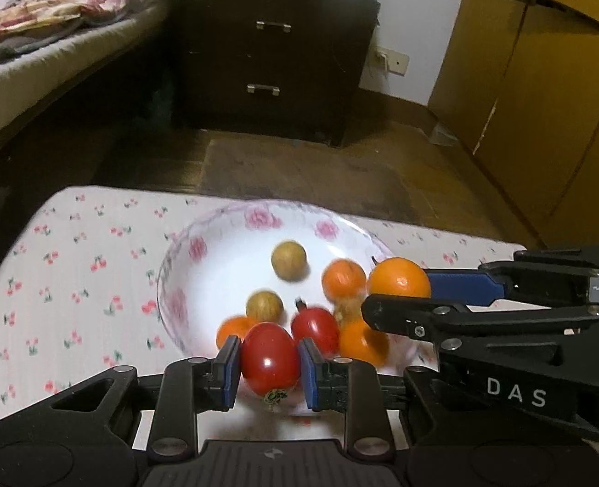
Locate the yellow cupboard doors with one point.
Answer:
(550, 94)

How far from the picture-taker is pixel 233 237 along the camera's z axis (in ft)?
0.91

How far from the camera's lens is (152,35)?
2.117 feet

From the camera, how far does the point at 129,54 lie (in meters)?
0.54

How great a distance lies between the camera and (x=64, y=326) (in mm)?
195

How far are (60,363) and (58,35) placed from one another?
1.367 ft

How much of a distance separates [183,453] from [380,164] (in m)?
0.49

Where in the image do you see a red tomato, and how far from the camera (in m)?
[269,363], 0.137 m

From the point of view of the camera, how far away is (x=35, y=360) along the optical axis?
16.8cm

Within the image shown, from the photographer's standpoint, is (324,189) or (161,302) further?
(324,189)

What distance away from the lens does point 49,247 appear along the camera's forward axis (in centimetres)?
24.1

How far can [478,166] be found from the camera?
3.422 ft

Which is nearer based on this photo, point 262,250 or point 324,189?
point 262,250

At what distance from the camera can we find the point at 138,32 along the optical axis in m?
0.54

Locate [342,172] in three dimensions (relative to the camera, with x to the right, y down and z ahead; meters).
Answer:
(0.058, -0.094, 0.451)

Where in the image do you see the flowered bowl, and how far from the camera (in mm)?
[200, 251], 253 mm

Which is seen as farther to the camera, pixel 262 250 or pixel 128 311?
pixel 262 250

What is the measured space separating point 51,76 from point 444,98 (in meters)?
1.35

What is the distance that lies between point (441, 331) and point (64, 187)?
0.46m

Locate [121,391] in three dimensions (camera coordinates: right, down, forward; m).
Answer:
(-0.047, 0.039, 0.076)
